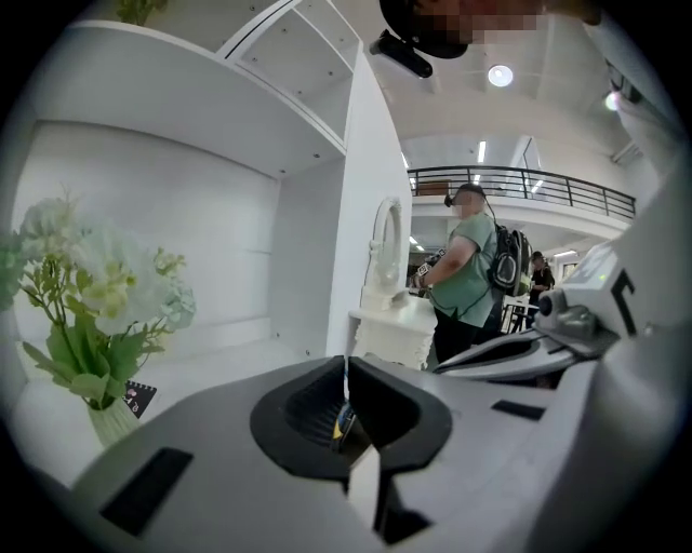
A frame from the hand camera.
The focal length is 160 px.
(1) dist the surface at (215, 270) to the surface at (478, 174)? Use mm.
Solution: 5084 mm.
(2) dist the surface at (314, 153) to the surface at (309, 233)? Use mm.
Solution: 187 mm.
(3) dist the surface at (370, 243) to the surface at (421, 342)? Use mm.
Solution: 663 mm.
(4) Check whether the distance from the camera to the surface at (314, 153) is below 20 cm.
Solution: No.
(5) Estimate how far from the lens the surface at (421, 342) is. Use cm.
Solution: 72.9 cm.
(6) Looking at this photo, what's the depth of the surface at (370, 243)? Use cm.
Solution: 104.5 cm.
